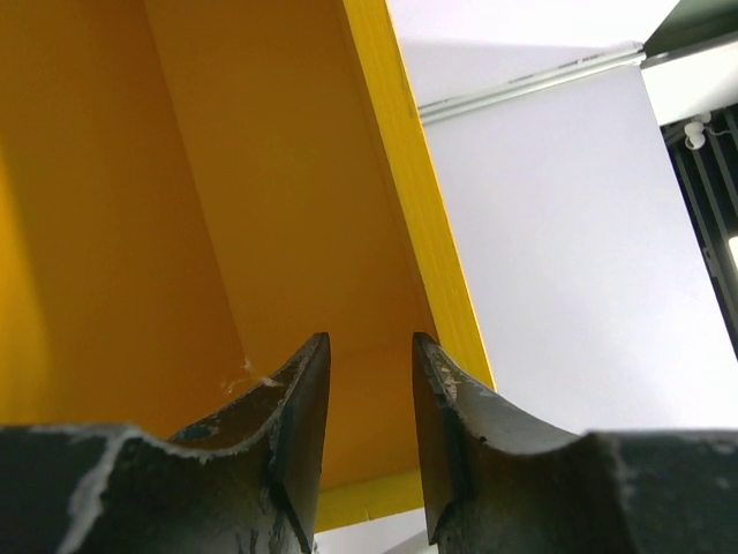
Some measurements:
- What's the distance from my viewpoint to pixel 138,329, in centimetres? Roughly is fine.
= 20
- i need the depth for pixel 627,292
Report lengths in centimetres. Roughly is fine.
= 88
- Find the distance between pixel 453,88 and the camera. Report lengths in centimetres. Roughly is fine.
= 88
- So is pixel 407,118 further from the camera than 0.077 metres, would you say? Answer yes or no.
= Yes
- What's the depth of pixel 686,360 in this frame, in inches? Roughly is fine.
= 34
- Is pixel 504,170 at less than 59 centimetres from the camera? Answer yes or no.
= No
